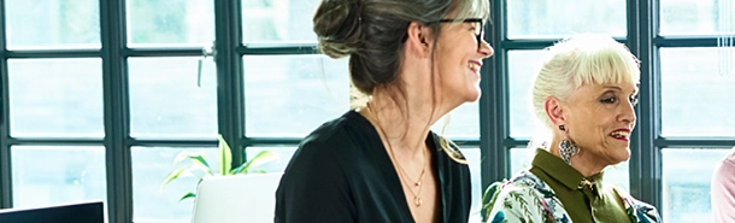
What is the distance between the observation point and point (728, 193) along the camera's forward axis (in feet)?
9.42

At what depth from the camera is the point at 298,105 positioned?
495 cm

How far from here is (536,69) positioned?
110 inches

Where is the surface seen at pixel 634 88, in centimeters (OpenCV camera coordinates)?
(52, -5, 274)

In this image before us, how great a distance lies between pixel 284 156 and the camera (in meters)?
4.94

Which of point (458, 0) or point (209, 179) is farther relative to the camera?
point (209, 179)

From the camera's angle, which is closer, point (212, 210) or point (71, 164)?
point (212, 210)

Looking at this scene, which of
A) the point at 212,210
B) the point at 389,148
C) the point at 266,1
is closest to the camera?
the point at 389,148

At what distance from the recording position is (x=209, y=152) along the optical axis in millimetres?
5069

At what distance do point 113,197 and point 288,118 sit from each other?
2.43 feet

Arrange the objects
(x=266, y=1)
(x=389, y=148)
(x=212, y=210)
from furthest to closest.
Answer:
(x=266, y=1) → (x=212, y=210) → (x=389, y=148)

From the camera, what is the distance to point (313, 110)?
494cm

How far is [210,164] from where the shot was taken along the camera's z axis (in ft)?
16.4

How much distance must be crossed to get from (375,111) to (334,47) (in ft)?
0.38

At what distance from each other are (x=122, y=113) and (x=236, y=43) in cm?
53

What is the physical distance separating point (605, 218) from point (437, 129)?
432 mm

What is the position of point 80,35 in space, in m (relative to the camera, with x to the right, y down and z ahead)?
(-1.01, -0.27, 5.28)

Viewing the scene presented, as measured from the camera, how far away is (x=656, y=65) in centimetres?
437

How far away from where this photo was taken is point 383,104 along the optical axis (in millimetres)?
2155

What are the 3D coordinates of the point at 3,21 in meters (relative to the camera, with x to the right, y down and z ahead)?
(-1.31, -0.32, 5.40)

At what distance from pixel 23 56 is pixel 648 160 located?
2.35 metres

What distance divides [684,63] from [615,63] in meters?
1.69

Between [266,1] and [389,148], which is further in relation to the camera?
[266,1]
